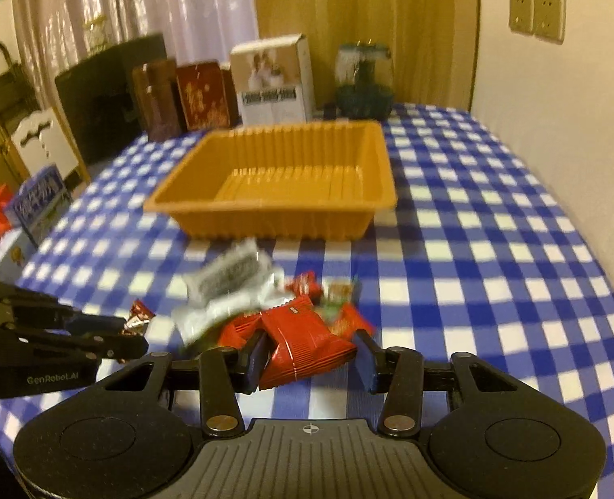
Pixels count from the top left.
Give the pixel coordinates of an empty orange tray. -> (375, 165)
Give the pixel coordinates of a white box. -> (274, 80)
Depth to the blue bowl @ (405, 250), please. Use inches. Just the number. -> No blue bowl in view
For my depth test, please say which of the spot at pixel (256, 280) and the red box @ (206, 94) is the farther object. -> red box @ (206, 94)
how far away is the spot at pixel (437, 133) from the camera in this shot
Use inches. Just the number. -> 20.7
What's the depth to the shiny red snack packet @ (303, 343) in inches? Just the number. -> 5.2
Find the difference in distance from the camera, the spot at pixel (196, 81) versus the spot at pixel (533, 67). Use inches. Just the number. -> 7.8
